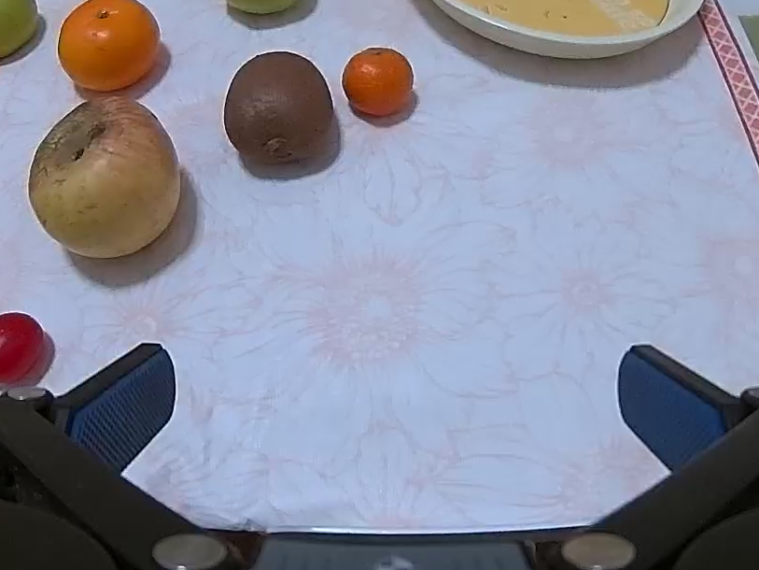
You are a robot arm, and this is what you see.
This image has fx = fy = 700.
required jaw opening for the kiwi - 53 mm
lens-to-red tomato at <10, 343> distance - 268 mm
distance camera to the kiwi - 325 mm
distance between the red tomato at <10, 343> and the kiwi at <280, 110> - 165 mm
